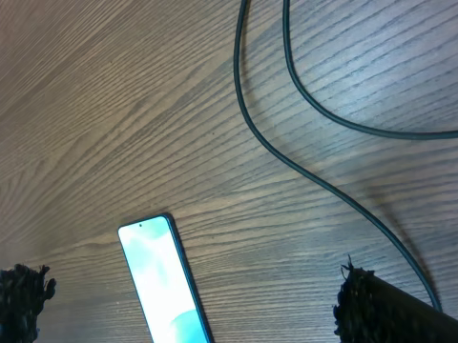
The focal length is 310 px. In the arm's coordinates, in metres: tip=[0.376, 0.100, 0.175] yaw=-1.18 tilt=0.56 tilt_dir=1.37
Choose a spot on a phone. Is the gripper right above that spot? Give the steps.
Phone: at (150, 238)
Going straight down, the gripper lands at: (298, 186)
Gap right in the image ≈ -0.147 m
Gap up in the image ≈ -0.067 m
Image right, in the arm's axes = (cos(yaw), sin(yaw)) = (cos(-1.18), sin(-1.18)) = (0.381, -0.925)
Image up, in the arm's axes = (-sin(yaw), cos(yaw)) = (0.925, 0.381)
Move = gap right · image right + gap up · image up = -0.147 · (0.381, -0.925) + (-0.067) · (0.925, 0.381) = (-0.118, 0.110) m
Target = tip + move = (0.376, 0.100) + (-0.118, 0.110) = (0.258, 0.210) m
Length of the move = √((-0.118)² + 0.110²) = 0.161 m
Lined up (within 0.02 m)? 0.161 ≥ 0.02, so no
